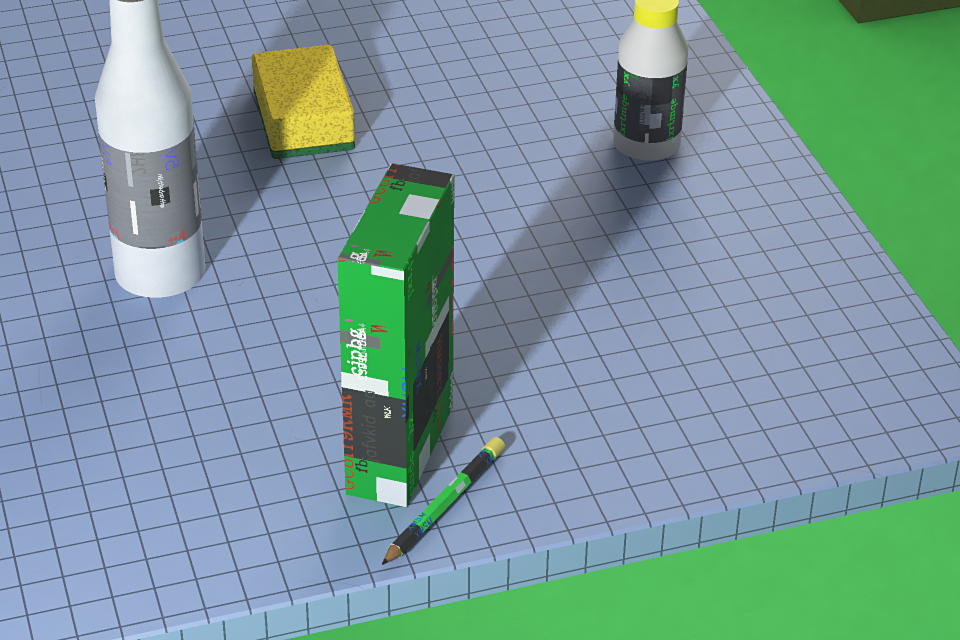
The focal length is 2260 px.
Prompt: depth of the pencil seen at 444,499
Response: 132 cm.

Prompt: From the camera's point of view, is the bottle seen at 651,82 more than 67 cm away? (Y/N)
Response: Y.

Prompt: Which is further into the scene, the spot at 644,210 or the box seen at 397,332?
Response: The spot at 644,210.

